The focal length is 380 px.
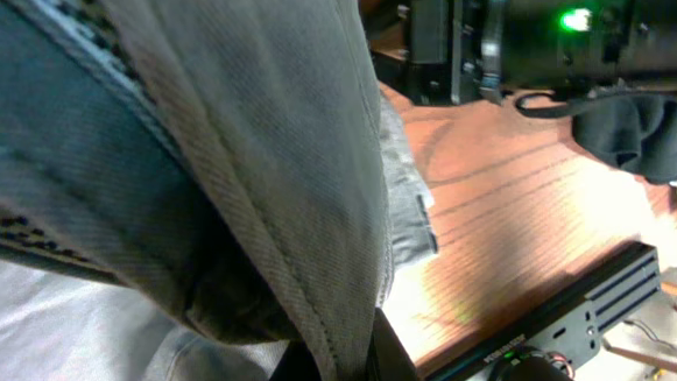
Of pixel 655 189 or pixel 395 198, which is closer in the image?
pixel 395 198

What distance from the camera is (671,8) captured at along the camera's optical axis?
12.9 cm

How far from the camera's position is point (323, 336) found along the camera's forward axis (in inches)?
2.76

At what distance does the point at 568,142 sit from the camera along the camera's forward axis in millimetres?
335

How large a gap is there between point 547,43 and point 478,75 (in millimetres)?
31

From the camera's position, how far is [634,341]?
163.2 cm

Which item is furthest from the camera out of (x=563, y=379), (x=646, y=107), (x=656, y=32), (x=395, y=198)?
(x=646, y=107)

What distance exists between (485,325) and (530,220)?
10.5cm

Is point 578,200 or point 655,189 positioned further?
point 655,189

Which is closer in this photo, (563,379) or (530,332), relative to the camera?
(563,379)

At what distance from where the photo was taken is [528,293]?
356 millimetres

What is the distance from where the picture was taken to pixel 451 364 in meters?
0.337

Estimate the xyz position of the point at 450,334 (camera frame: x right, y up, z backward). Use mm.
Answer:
(100, -129, -335)

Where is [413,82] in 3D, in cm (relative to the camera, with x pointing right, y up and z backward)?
(3.6, 5.2, -18.1)

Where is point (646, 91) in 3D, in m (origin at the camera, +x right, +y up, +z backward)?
(0.126, 0.041, -0.152)

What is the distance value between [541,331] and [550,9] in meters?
0.290

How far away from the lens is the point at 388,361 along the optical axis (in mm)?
65

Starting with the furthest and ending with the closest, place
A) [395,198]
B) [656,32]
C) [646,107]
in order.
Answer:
[646,107], [395,198], [656,32]

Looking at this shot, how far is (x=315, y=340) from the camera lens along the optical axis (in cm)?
7.0

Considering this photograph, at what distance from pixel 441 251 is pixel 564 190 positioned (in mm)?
138

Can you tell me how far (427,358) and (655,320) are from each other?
1.827 meters

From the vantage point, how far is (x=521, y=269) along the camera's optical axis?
1.139 feet

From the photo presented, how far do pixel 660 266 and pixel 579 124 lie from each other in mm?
222
